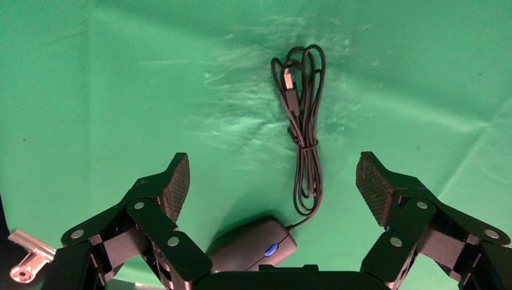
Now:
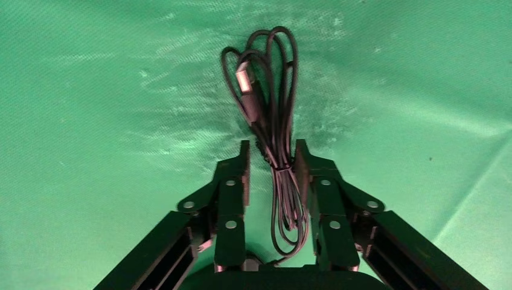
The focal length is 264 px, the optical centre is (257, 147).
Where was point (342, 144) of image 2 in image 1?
[349, 132]
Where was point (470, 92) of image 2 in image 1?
[448, 96]
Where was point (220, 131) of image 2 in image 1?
[257, 118]
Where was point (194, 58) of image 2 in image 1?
[243, 65]
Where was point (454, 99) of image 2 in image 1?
[436, 101]
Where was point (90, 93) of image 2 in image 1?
[167, 87]
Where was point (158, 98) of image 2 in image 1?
[215, 92]
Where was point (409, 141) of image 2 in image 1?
[401, 132]
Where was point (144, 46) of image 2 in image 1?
[209, 55]
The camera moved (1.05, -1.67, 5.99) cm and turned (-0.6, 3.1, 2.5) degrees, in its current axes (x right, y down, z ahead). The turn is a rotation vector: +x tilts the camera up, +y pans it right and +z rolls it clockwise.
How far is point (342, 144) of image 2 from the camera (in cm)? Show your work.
In image 1: (349, 132)
Lens distortion: small
Corrected for the turn = (349, 132) rotated by (0.6, -3.1, -2.5) degrees = (333, 126)
Shift in y = 126 - 144 = -18 px
Pixels from centre = 126 - 147 = -21 px
Depth = (focal length × move down - pixels from centre × move ahead) / shift = (264 × (-1.67) - (-21) × 5.99) / (-18) = (-440.88 - (-125.79)) / (-18) = -315.09 / (-18) = 17.5 cm
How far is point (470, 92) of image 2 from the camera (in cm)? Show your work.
In image 1: (448, 96)
Lens distortion: small
Corrected for the turn = (448, 96) rotated by (0.6, -3.1, -2.5) degrees = (425, 87)
Shift in x = 425 - 470 = -45 px
Pixels from centre = 425 - 257 = 168 px
Depth = (focal length × move right - pixels from centre × move ahead) / shift = (264 × 1.05 - 168 × 5.99) / (-45) = (277.2 - 1006.32) / (-45) = -729.12 / (-45) = 16.2 cm
